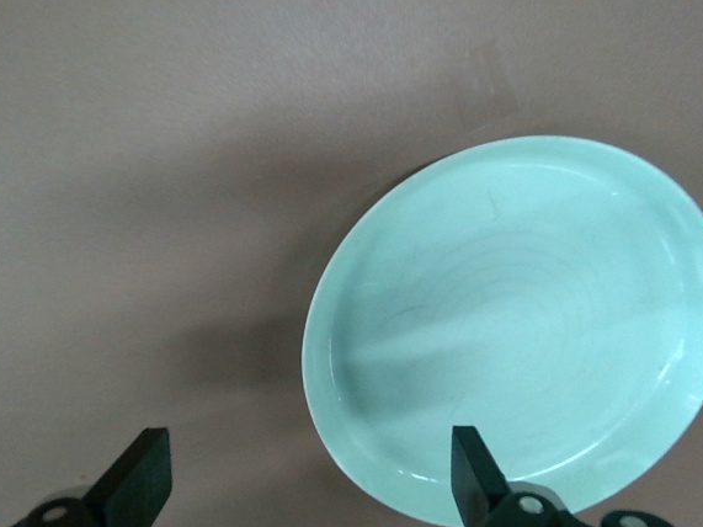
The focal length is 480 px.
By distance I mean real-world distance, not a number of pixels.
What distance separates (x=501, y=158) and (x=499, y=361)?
0.09 meters

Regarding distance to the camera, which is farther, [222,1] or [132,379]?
[132,379]

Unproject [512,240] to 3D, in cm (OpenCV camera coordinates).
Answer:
(6.9, -1.0, 20.6)

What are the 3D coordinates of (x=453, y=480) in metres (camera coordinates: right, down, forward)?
(0.031, 0.067, 0.147)

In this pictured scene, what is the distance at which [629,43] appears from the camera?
0.19 m

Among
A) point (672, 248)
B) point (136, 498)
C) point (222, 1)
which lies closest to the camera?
point (136, 498)

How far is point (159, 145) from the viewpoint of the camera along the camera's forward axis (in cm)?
18.6

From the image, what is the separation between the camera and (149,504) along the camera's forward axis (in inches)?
5.24

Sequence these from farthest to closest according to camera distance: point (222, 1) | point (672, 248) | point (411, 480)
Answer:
point (411, 480)
point (672, 248)
point (222, 1)

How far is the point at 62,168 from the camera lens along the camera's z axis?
0.18m

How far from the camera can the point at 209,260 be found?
0.20 metres

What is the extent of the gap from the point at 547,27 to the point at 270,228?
0.446 feet

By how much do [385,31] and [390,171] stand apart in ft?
0.18

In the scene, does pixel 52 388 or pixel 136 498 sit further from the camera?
pixel 52 388

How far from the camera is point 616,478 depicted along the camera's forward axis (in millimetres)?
231

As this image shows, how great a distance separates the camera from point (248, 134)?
187 mm

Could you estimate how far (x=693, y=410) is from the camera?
0.728 ft

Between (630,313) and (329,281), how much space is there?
14.0 cm

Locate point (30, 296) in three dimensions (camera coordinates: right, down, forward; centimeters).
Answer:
(-13.6, 1.4, 19.8)

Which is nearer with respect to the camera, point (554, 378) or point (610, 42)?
point (610, 42)

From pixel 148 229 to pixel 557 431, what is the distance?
0.693 feet

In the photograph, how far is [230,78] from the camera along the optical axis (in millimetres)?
181

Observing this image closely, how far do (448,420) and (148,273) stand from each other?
0.500 ft
